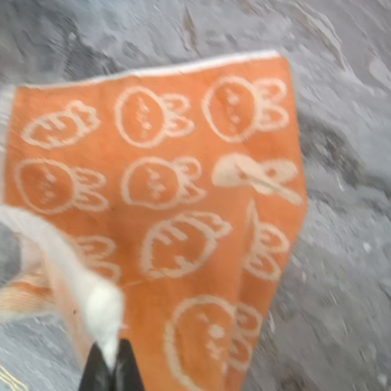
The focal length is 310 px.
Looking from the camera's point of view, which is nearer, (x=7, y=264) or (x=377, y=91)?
(x=7, y=264)

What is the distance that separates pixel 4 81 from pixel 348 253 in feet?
1.02

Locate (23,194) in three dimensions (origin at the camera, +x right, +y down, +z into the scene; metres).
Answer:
(-0.131, 0.000, 0.213)

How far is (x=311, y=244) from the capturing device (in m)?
0.28

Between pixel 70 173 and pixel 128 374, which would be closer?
pixel 128 374

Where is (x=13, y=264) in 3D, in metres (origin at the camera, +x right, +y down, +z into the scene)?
(-0.132, 0.048, 0.204)

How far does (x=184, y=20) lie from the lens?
30.7cm

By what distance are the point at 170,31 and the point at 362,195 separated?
0.21 metres

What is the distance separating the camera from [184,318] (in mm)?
217

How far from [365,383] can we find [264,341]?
0.07 meters

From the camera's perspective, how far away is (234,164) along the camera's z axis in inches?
10.37

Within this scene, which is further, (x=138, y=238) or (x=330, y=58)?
(x=330, y=58)

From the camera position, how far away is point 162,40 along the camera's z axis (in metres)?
0.29

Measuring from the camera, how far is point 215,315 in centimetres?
22.2

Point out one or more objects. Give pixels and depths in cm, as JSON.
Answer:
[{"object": "orange rabbit-print terry towel", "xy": [165, 177], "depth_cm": 24.7}]

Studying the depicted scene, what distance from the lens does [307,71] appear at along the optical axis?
0.33 meters

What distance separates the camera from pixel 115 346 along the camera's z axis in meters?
0.09

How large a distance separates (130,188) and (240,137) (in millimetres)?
98
